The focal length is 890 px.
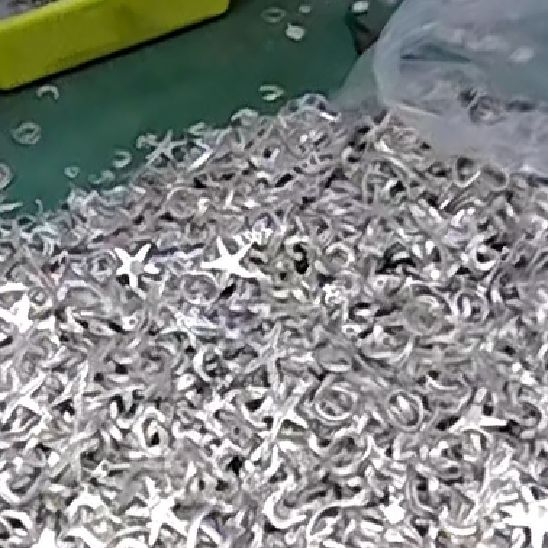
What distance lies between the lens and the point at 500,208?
1.645 ft

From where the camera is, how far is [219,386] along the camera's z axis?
445 millimetres

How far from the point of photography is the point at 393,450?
16.53 inches

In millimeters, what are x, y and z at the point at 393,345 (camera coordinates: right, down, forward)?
(60, 36, 448)

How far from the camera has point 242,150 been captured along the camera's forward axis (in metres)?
0.56

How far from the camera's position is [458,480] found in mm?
410

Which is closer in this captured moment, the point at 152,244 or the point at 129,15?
the point at 152,244

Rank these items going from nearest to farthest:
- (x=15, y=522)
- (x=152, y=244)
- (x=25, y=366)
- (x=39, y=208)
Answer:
(x=15, y=522), (x=25, y=366), (x=152, y=244), (x=39, y=208)

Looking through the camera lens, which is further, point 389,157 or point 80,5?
point 80,5

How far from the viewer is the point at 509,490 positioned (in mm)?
407

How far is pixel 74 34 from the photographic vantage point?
69.2 centimetres

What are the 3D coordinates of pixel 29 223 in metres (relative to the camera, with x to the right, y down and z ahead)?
(-0.160, -0.033, 0.579)

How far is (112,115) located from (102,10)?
0.09 m

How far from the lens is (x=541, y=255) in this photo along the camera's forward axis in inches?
19.52

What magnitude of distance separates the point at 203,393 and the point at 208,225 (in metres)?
0.11

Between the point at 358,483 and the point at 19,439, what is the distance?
0.526ft

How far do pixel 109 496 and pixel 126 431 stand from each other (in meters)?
0.03

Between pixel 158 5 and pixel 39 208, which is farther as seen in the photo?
pixel 158 5

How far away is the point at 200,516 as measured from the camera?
1.324 ft

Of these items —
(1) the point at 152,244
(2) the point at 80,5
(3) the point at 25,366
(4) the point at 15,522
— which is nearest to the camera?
(4) the point at 15,522

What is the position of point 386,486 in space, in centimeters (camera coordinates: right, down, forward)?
(5.1, 9.6, 40.7)

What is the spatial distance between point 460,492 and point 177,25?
0.49m

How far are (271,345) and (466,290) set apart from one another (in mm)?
108
